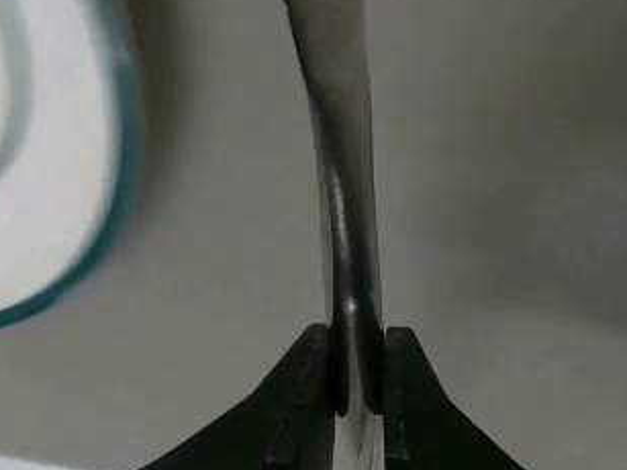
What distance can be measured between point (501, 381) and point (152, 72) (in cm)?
11.3

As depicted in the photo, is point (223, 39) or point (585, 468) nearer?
point (223, 39)

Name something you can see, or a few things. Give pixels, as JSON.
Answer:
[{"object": "thin silver knife", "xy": [333, 64]}]

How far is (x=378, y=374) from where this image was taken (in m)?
0.12

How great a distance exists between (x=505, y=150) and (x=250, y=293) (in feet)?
0.25

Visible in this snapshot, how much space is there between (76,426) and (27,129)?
11.1 centimetres

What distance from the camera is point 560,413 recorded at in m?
0.20

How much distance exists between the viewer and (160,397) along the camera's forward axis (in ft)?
0.78

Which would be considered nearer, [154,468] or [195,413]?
[154,468]

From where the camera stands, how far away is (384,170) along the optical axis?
171 millimetres

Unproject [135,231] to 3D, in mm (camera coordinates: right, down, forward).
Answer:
(-43, -1, 200)

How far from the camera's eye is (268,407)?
0.335ft

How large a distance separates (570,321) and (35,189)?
127 millimetres

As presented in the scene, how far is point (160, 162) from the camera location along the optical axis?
0.604ft

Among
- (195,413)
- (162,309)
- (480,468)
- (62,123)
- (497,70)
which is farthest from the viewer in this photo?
(195,413)

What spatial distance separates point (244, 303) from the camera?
0.21m

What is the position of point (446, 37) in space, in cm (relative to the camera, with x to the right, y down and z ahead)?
(2.5, -3.7, 14.8)

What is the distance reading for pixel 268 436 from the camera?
0.303 ft
